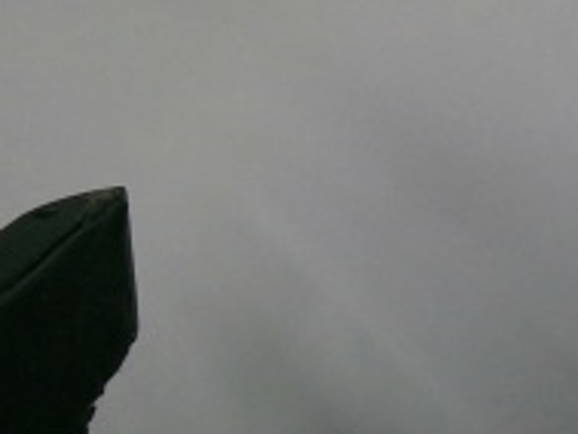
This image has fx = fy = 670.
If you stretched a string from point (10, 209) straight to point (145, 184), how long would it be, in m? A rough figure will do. 0.03 meters
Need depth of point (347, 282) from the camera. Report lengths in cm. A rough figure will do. 14 centimeters
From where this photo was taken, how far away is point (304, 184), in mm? 159 millimeters
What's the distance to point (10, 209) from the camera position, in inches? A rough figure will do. 7 inches
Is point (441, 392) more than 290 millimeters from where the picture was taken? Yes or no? no
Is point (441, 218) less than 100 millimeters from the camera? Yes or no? no
